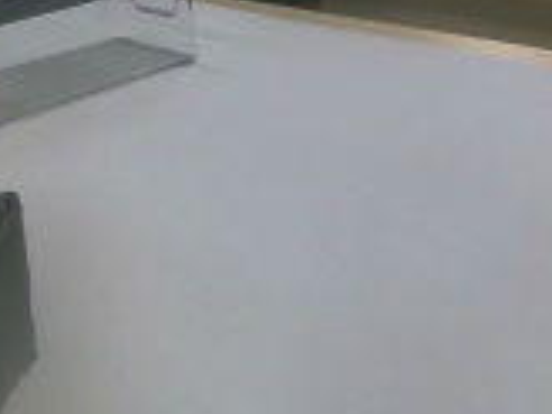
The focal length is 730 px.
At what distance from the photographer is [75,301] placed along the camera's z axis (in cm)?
27.1

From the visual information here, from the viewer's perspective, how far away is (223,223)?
31.2 centimetres

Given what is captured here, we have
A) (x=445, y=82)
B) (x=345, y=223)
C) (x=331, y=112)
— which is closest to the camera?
(x=345, y=223)

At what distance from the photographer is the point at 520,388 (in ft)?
0.70

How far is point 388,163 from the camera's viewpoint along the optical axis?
35.3 centimetres

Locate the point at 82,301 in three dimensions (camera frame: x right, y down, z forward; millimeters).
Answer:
(-70, 34, 270)

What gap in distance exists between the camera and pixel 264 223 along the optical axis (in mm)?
309

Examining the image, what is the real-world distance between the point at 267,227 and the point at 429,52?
25.0 centimetres

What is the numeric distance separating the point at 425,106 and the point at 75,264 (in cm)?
21.9

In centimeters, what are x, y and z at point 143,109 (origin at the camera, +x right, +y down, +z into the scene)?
(-7.9, -5.9, 43.9)

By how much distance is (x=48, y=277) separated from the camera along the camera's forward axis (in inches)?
11.24

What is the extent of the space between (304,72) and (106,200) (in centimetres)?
19.1

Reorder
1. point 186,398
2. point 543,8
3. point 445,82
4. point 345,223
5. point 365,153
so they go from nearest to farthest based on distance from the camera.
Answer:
point 186,398
point 345,223
point 365,153
point 445,82
point 543,8

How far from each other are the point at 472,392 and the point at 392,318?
0.04 meters

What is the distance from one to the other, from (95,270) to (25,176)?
0.10 m

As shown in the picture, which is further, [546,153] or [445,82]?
[445,82]

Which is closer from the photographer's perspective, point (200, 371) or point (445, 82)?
point (200, 371)

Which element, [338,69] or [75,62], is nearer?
[75,62]

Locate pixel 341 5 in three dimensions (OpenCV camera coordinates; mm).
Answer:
(174, -535, 1907)

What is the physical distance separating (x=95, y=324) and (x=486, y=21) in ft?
5.12

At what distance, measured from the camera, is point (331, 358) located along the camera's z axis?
23.2 centimetres

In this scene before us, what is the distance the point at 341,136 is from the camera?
0.38 m

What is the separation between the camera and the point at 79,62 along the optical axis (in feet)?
1.46
